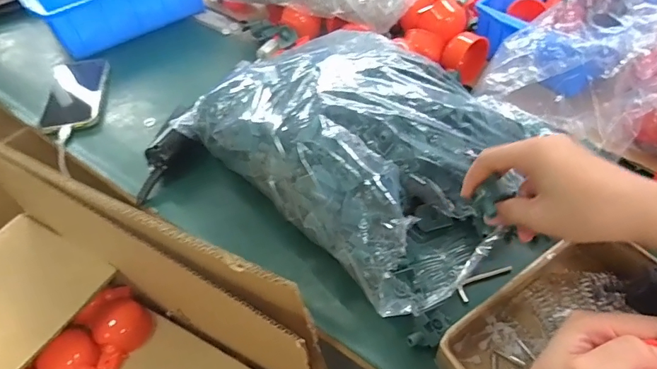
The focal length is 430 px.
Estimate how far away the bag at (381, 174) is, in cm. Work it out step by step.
Opposite edges: (238, 65), (469, 274)
True size ≈ 33.0 cm
Size in pixels = sqrt((469 - 238)^2 + (274 - 65)^2) = 312 px
Distance from the camera = focal length * true size / size in pixels = 430 * 33.0 / 312 = 45.5 cm
